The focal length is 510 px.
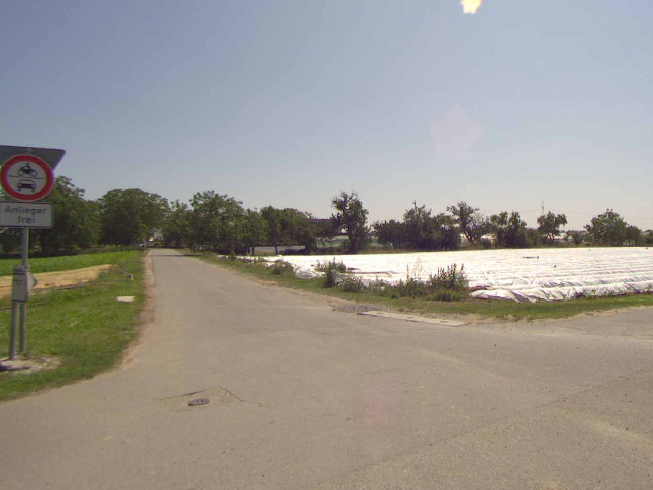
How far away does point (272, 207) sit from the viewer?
7327 centimetres

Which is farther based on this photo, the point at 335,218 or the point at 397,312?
the point at 335,218

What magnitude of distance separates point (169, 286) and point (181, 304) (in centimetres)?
638

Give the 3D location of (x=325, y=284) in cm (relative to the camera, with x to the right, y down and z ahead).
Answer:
(2, 138, 1889)

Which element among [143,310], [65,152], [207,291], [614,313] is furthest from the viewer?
[207,291]

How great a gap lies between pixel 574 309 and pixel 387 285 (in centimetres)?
745

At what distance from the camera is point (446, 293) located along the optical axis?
1379cm

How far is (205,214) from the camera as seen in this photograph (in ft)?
227

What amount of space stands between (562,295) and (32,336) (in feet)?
46.8

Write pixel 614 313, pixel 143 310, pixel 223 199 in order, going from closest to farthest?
pixel 614 313, pixel 143 310, pixel 223 199

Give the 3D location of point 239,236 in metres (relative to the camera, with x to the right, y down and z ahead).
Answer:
(-11.00, -1.06, 67.51)

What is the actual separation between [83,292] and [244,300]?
17.4 feet

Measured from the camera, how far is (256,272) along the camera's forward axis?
26727mm

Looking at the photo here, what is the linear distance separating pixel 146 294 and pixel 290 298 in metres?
4.74

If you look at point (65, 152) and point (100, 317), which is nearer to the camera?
point (65, 152)

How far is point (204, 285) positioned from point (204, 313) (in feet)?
27.3

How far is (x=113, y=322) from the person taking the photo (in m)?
10.6

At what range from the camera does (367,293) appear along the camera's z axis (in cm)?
1595

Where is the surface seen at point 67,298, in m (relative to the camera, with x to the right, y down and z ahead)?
(-7.33, 1.46, 15.59)

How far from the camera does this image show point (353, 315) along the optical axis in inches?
454

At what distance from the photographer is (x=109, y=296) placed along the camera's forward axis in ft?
51.7

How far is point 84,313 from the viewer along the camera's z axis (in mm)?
11887

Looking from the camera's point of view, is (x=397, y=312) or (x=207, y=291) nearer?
(x=397, y=312)
